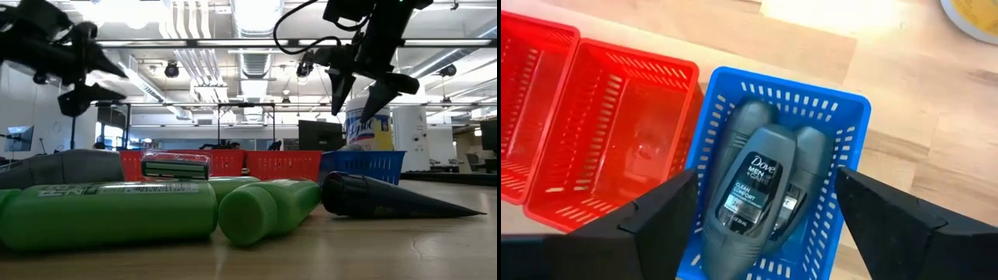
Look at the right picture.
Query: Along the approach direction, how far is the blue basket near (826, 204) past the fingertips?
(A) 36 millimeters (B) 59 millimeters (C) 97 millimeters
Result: (B)
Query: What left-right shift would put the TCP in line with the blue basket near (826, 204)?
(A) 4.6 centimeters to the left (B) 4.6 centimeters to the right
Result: (B)
